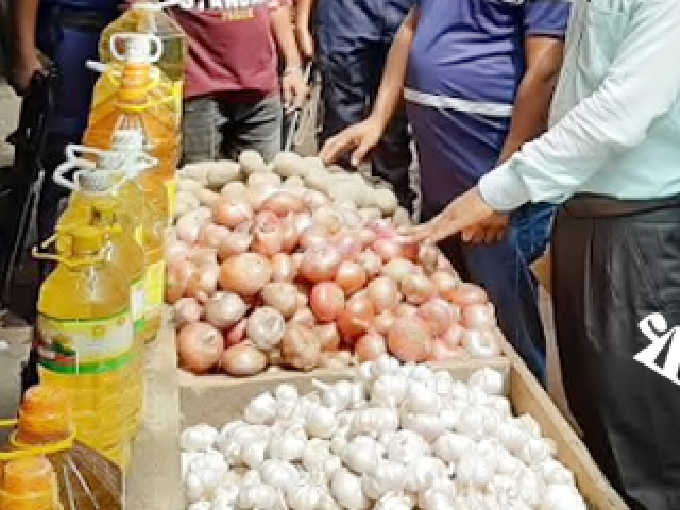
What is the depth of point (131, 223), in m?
2.285
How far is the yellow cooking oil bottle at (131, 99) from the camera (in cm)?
253.2
